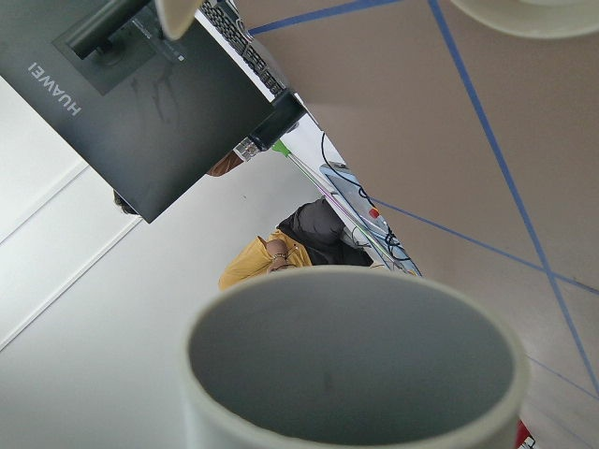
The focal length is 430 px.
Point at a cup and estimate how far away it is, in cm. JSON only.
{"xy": [316, 357], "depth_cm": 14.6}
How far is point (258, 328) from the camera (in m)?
0.14
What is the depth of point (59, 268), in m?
2.58
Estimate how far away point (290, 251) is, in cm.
216.7
